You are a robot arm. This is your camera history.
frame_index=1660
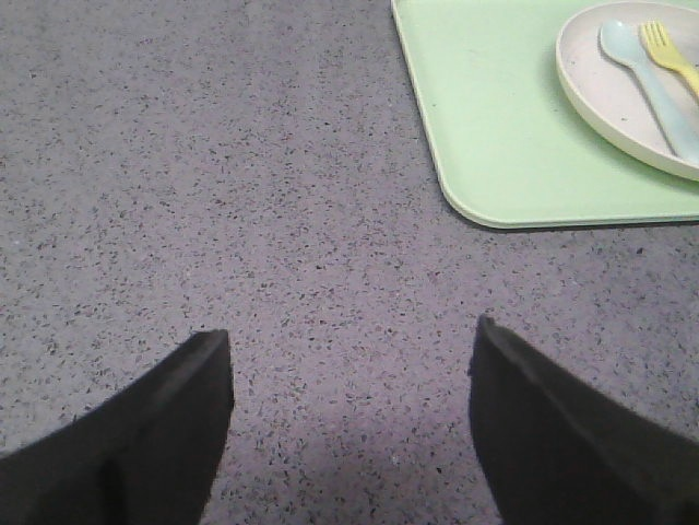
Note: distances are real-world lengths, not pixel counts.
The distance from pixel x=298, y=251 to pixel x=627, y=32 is 34.2cm.
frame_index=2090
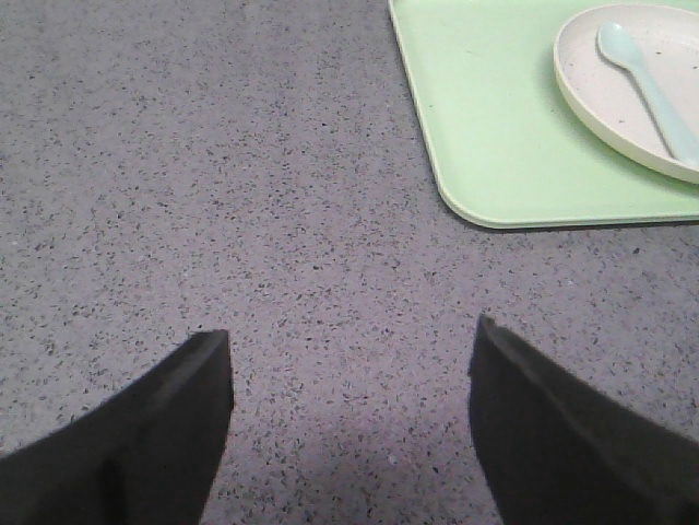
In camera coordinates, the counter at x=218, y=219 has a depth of 31.3cm.
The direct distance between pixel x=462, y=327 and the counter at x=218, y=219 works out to 15.1cm.
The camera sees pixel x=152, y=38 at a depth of 41.0cm.
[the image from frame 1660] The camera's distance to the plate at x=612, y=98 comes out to 40.6cm.
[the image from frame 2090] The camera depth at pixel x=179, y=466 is 8.6cm.
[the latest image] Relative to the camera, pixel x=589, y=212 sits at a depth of 34.0cm.
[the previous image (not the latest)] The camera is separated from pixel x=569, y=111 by 39.7cm.
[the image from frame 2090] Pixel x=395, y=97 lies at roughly 39.3cm from the camera.
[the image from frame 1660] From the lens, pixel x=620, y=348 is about 28.4cm away.
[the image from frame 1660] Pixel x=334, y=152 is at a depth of 35.3cm.
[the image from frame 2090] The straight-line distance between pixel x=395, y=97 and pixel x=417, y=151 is 5.6cm.
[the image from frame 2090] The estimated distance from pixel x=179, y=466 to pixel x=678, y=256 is 33.0cm.
